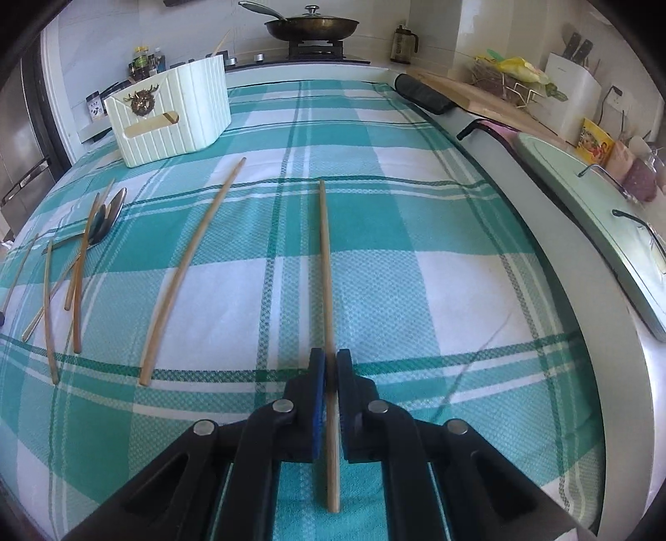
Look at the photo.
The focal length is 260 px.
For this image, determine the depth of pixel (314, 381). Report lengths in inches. Approximately 3.4 in.
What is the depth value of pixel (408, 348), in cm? Pixel (408, 348) sits about 13.1 cm away.
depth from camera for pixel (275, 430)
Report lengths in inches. That's 2.5 in.
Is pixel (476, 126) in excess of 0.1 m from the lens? Yes
